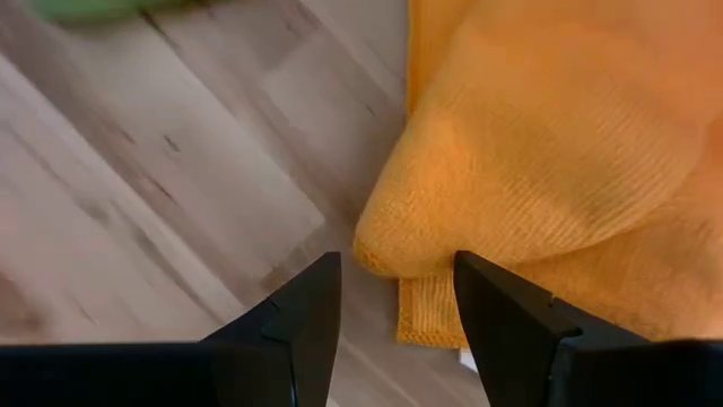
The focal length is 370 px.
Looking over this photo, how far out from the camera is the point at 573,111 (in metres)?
0.102

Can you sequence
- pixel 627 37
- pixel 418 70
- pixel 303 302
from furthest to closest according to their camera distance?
pixel 418 70 > pixel 627 37 > pixel 303 302

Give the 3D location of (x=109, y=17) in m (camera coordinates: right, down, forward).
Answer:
(-0.089, -0.064, 0.125)

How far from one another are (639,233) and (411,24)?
0.313ft

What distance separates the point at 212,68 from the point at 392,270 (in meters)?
0.092

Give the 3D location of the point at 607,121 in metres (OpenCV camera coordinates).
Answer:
(0.067, -0.023, 0.101)

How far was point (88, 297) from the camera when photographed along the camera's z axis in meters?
0.134

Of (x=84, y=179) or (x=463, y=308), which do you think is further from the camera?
(x=84, y=179)

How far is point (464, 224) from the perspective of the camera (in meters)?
0.109

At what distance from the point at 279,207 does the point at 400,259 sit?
4.7 centimetres

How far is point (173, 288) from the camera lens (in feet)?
0.435

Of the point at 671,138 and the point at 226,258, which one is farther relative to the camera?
the point at 226,258

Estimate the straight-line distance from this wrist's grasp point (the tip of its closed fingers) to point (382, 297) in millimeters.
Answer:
28

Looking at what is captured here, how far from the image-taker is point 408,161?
110mm

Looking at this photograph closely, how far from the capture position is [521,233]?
10.9cm

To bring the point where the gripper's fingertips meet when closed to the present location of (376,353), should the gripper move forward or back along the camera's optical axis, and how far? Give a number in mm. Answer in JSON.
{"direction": "forward", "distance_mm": 25}

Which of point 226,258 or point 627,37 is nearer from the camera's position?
point 627,37

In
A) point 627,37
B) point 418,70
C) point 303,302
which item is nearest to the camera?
point 303,302

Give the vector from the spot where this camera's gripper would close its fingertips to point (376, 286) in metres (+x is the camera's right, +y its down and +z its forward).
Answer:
(-0.007, 0.011, 0.023)

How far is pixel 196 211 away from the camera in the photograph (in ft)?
0.427

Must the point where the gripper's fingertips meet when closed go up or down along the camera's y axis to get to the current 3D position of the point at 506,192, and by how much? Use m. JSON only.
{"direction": "up", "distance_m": 0.022}

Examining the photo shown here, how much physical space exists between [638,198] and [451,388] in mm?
89

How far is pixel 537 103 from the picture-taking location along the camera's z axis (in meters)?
0.104

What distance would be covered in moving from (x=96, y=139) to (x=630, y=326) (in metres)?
0.185

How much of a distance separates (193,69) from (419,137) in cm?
8.2

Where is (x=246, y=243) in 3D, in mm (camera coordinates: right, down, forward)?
(-43, 14, 131)

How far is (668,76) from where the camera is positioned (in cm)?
10.0
